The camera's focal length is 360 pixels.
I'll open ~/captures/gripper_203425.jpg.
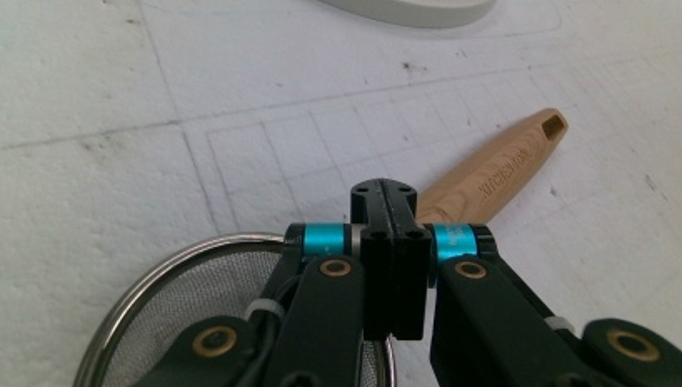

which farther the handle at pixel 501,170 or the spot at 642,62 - the spot at 642,62
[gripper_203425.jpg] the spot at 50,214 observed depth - 94 millimeters
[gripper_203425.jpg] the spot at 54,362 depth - 80 millimeters
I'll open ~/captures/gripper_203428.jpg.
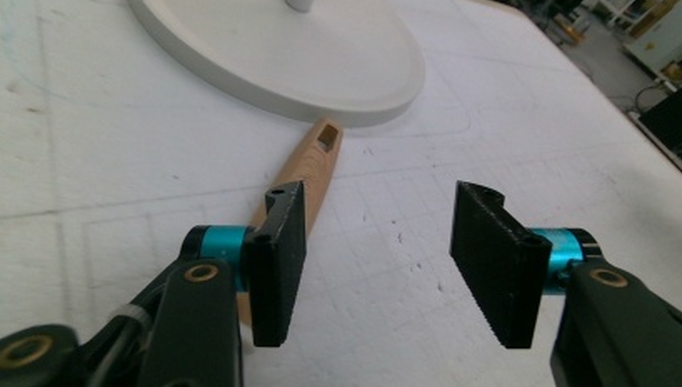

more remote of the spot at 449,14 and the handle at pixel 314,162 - the spot at 449,14
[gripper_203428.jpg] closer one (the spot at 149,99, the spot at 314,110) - the spot at 149,99
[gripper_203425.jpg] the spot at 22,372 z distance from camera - 78 millimeters
